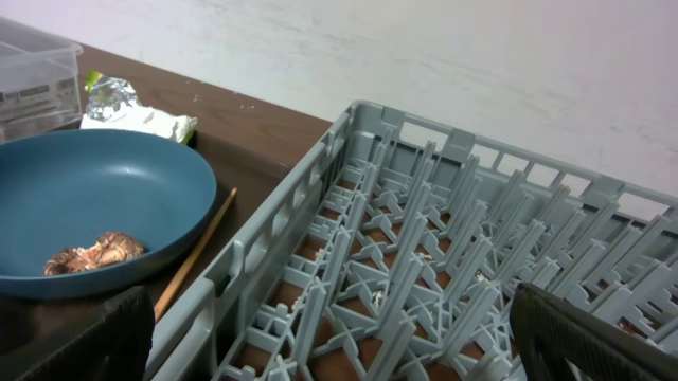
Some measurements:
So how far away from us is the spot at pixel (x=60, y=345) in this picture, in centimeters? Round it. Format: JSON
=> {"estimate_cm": 6}
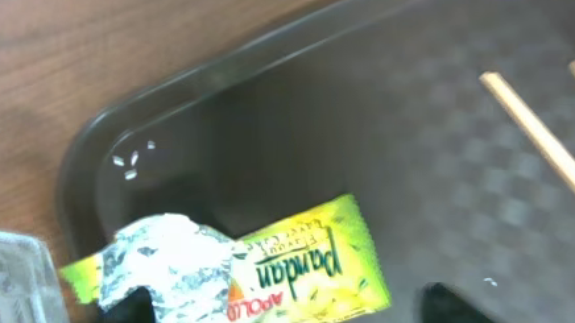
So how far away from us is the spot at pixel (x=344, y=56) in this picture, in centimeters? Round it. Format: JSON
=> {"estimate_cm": 24}
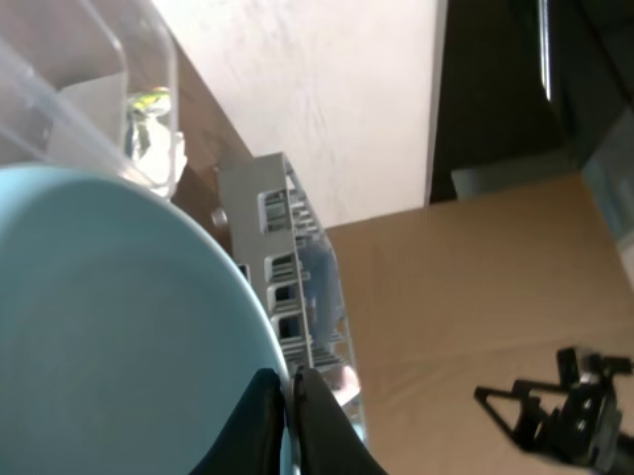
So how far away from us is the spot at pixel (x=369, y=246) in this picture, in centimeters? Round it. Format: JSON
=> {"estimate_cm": 123}
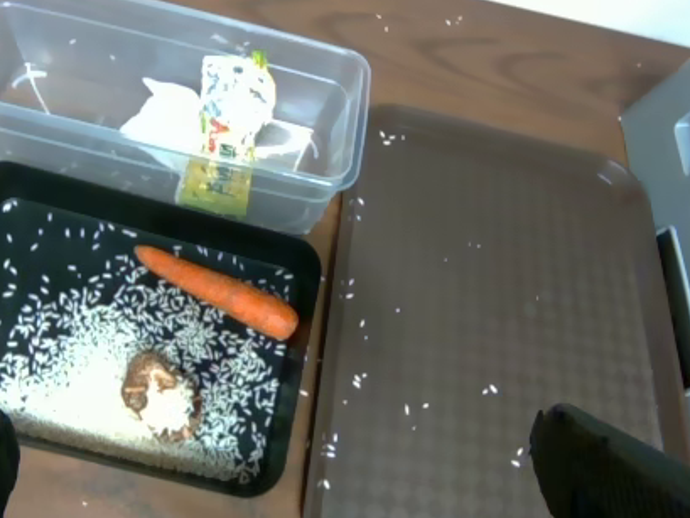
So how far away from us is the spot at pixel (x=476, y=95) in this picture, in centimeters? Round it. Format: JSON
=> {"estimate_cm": 59}
